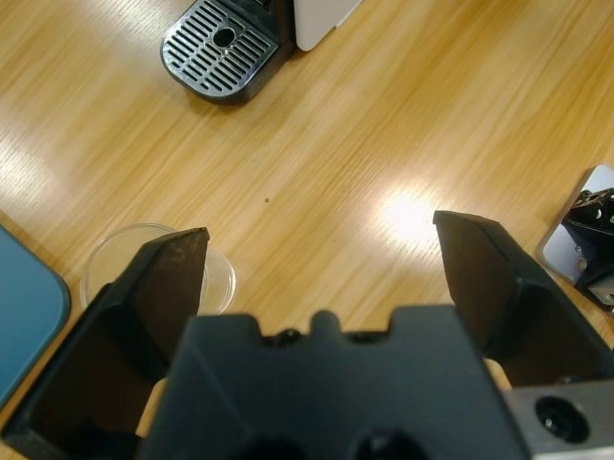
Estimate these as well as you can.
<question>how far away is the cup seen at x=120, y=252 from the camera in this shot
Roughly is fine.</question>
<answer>Approximately 0.26m</answer>
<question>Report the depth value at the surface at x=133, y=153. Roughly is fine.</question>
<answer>Approximately 0.27m</answer>
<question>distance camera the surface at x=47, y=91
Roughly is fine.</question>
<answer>Approximately 0.28m</answer>
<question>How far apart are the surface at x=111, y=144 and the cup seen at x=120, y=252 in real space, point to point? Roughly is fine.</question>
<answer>Approximately 0.10m</answer>
